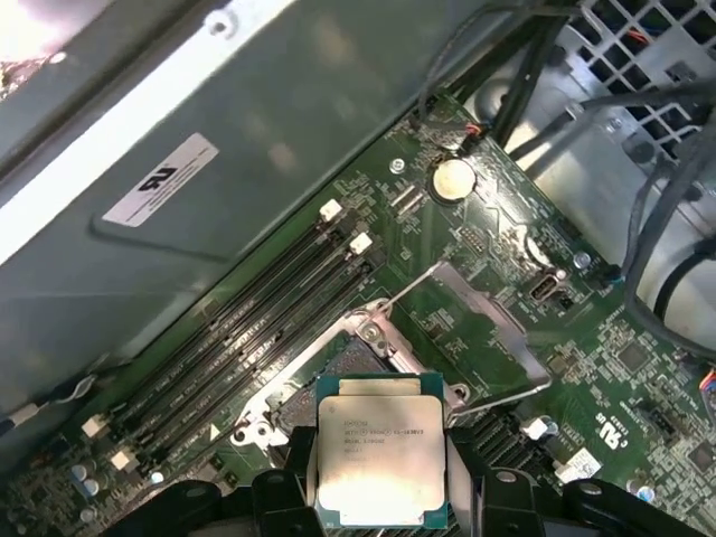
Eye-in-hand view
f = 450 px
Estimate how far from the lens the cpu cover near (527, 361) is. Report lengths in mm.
215
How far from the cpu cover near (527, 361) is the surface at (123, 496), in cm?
20.9
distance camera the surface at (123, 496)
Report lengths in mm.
217
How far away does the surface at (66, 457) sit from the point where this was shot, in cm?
21.8
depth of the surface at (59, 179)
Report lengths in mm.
71
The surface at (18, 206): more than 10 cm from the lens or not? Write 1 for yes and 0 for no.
0
